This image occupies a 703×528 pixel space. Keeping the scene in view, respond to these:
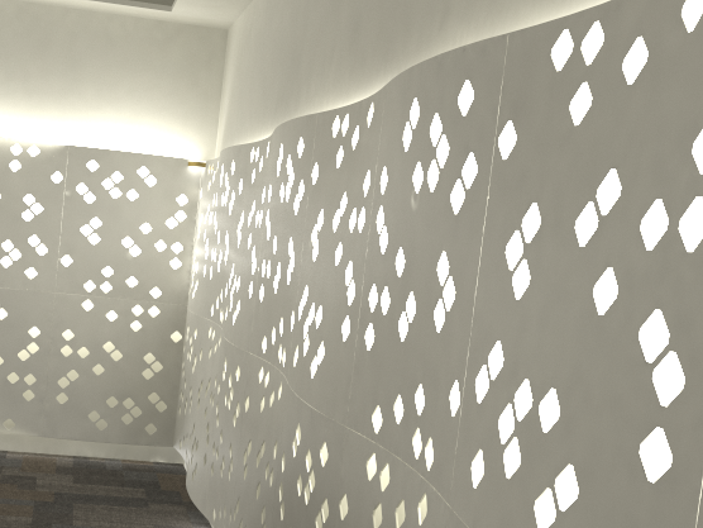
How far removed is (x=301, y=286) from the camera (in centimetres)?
267

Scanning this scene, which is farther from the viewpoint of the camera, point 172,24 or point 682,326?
point 172,24

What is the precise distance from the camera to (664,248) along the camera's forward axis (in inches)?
43.5

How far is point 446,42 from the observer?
6.70 feet

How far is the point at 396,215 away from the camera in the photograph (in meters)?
1.96

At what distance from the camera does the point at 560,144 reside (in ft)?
4.53

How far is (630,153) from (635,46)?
13 centimetres

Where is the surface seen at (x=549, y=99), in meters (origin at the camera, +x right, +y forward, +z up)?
(0.24, 1.43, 0.20)

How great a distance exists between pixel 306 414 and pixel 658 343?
126 cm

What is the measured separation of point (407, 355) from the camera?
186cm

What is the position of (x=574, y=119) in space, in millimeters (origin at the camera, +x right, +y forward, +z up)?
(260, 1362, 168)

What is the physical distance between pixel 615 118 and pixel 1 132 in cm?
414

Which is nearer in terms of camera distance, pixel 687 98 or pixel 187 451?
pixel 687 98

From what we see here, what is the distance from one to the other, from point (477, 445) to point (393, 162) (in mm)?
673

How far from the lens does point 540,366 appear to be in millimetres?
1320

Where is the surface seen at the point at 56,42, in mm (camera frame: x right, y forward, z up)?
(-1319, 4980, 989)

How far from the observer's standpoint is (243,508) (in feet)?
10.2

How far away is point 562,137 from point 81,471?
3826mm

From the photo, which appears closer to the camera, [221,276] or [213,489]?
[213,489]

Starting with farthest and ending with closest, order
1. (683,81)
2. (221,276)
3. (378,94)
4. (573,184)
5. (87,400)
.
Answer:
(87,400)
(221,276)
(378,94)
(573,184)
(683,81)

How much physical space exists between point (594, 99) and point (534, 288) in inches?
9.1

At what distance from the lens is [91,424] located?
493cm

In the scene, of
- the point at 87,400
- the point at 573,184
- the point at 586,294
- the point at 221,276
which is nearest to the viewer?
the point at 586,294
